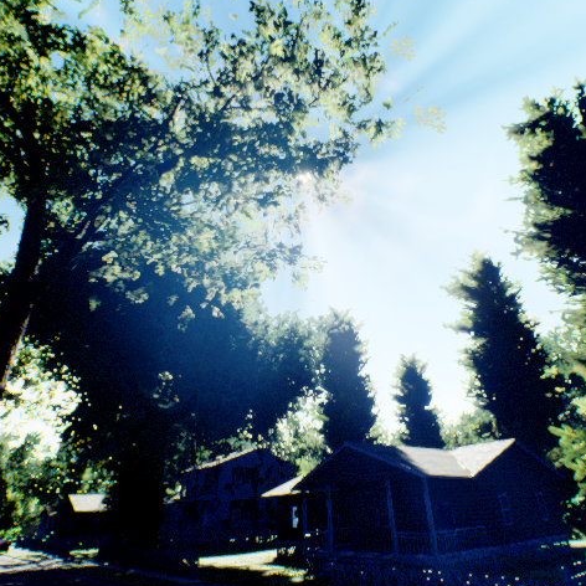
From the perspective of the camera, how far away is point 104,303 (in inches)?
1370

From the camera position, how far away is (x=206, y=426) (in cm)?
3896

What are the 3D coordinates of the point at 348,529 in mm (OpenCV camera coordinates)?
(4174, 17194, 30499)

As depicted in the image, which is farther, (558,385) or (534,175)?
(558,385)

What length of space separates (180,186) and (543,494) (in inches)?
1284

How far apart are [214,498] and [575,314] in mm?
45532

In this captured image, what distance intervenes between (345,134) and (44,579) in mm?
35531

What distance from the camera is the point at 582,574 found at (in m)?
11.3

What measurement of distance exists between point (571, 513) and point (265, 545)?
98.2 feet

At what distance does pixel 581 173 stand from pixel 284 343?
27.7 meters

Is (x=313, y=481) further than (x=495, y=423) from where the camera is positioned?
No

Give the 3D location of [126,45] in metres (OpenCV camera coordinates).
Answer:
(-4.69, -7.03, 11.00)

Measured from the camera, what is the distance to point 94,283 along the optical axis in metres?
34.0

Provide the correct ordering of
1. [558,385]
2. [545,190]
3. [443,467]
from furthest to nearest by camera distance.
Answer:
1. [558,385]
2. [443,467]
3. [545,190]

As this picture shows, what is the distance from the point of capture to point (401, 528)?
27.0 meters

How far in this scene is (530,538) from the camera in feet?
81.7

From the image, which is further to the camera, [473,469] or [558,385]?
[558,385]

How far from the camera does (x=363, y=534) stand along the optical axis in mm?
29317

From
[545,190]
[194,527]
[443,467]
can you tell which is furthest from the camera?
[194,527]

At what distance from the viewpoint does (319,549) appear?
25734mm

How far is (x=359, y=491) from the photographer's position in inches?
1202

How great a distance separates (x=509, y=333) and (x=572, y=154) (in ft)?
88.4

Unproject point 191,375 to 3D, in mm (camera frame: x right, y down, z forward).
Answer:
(-7713, 6204, 31920)
